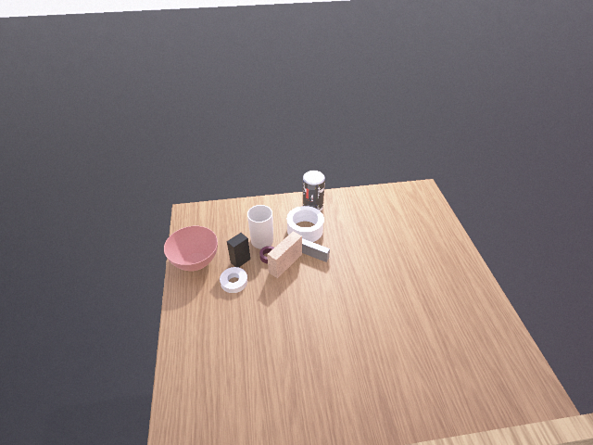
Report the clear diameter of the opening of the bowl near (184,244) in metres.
0.14m
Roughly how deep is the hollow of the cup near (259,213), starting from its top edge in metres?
0.11m
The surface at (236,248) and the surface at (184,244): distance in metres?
0.17m
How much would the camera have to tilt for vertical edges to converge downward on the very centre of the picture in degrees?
45°
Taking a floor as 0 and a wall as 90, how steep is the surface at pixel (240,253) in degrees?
90°
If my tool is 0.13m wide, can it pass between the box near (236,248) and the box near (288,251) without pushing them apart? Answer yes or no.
No
